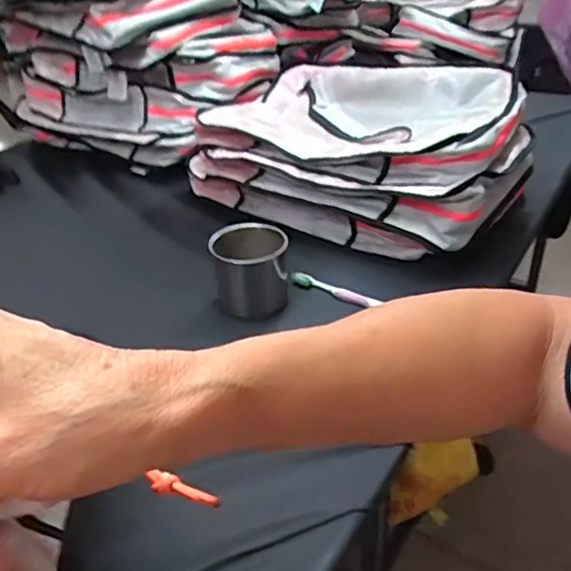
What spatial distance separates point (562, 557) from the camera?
1.223 m

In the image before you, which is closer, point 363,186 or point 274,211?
point 363,186

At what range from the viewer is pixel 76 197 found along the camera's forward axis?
3.627 feet

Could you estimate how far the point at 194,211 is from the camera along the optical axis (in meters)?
1.032

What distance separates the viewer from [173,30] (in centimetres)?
111.8

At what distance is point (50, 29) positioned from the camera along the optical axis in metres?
1.124

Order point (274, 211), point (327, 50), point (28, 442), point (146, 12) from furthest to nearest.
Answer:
point (327, 50), point (146, 12), point (274, 211), point (28, 442)

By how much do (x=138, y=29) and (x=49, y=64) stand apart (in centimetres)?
27.9

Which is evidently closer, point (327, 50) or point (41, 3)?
point (41, 3)

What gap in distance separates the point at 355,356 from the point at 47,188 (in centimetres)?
105.3

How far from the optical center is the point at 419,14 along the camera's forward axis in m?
1.717

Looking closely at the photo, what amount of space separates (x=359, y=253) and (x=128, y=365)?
2.315 feet

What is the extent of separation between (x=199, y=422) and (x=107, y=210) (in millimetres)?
902

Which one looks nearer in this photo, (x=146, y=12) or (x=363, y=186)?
(x=363, y=186)

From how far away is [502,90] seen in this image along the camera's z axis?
967 mm

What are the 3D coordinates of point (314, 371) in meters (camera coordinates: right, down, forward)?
(0.012, 0.037, 0.241)

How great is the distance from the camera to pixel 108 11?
1019 millimetres

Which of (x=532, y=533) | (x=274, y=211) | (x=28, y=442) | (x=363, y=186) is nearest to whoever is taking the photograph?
(x=28, y=442)

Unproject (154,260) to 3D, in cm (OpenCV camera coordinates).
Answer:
(-21.4, -4.0, 92.7)

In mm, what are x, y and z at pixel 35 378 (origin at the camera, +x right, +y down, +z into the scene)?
(-85, 32, 193)

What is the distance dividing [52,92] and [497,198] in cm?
96.2

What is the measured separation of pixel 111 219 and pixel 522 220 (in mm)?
729

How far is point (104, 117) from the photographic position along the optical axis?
1.202 metres
